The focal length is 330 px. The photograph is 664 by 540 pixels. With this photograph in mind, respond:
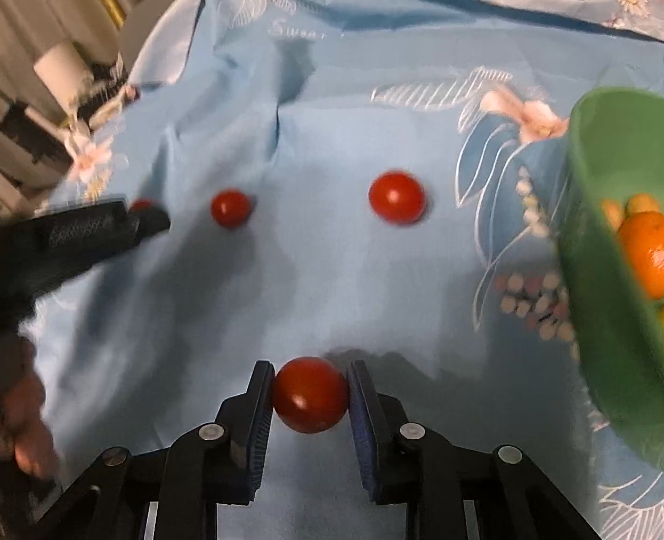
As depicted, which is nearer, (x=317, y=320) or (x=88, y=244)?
(x=88, y=244)

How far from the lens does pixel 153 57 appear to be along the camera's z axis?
451mm

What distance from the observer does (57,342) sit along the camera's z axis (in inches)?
8.03

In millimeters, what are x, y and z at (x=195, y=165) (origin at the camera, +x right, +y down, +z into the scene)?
(-112, -88, 248)

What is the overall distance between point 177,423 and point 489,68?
38.8 centimetres

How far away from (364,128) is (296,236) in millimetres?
95

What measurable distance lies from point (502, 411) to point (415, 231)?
10.7 cm

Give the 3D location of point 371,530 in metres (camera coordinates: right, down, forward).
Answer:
(0.016, 0.092, 0.090)

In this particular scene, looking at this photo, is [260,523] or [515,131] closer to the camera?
[260,523]

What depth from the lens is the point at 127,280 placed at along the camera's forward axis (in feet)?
0.692

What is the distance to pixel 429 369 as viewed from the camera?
137 mm

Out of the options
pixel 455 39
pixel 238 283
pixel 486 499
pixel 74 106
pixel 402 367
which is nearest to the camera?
pixel 486 499

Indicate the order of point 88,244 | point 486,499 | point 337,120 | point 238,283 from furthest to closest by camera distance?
point 337,120, point 238,283, point 88,244, point 486,499

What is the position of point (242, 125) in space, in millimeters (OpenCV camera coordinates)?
(-70, -117, 241)

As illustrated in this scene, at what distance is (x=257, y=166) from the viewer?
0.818ft

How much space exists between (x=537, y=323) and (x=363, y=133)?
171 millimetres

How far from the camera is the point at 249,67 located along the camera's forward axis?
328 millimetres

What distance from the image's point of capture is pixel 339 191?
0.698 ft

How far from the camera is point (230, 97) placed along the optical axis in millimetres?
330

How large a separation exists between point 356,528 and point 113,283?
21.8 centimetres

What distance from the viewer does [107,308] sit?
0.634 ft

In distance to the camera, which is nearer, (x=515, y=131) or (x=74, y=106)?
(x=515, y=131)

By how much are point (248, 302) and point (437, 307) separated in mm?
103
